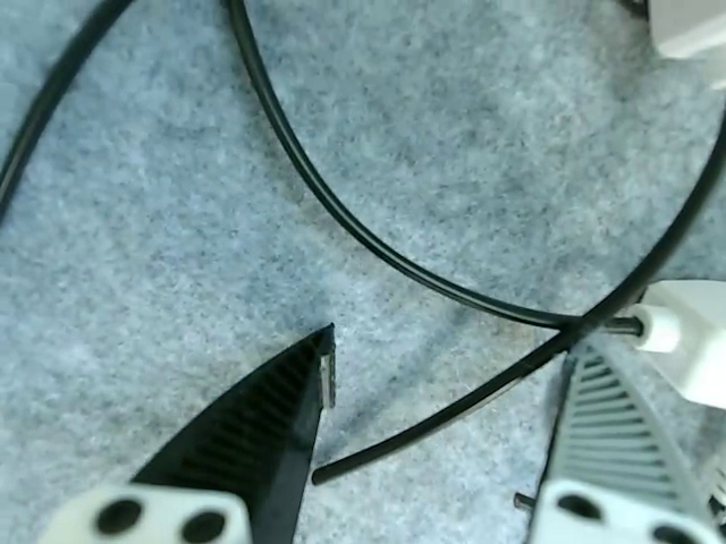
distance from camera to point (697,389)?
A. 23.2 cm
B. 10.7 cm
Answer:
B. 10.7 cm
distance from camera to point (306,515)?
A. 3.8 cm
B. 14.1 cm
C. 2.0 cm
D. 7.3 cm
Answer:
B. 14.1 cm
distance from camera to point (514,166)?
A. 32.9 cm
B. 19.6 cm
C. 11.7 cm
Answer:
C. 11.7 cm
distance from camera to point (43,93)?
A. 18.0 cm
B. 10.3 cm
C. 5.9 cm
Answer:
B. 10.3 cm
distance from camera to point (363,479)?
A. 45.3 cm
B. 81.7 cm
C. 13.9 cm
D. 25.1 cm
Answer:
C. 13.9 cm
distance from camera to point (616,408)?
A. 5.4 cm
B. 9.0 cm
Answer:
B. 9.0 cm
